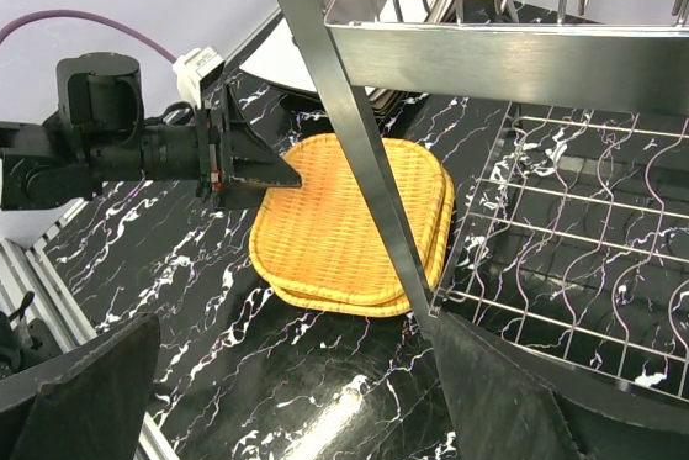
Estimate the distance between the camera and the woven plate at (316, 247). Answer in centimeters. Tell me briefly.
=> Maybe 54.7 centimetres.
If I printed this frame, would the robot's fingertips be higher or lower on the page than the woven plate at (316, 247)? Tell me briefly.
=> In the frame, the robot's fingertips appear lower than the woven plate at (316, 247).
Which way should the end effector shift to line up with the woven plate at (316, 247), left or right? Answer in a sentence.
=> I'm going with right.
